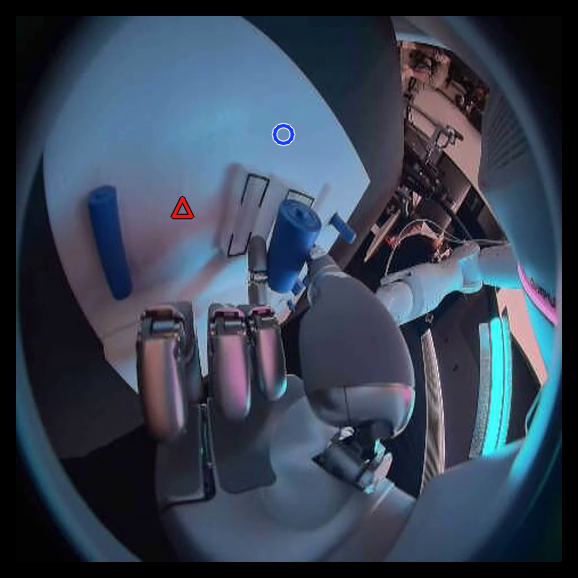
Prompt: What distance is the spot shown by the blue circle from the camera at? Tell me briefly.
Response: About 8.9 cm.

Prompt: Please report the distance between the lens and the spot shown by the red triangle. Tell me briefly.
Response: The depth is 7.6 cm.

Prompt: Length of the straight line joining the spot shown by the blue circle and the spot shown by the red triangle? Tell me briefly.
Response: 7.9 cm

